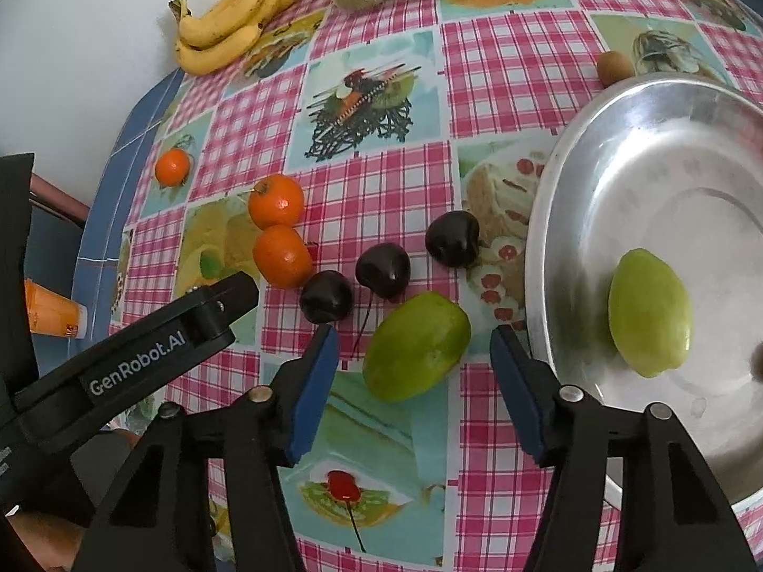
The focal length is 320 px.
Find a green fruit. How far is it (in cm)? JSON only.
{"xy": [426, 334], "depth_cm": 12.6}
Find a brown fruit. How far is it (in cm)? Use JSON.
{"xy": [614, 67], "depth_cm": 14.9}
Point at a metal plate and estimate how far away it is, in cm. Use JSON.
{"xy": [676, 167], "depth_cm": 13.7}
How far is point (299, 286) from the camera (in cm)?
17.4
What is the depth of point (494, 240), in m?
0.16
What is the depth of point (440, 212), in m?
0.17
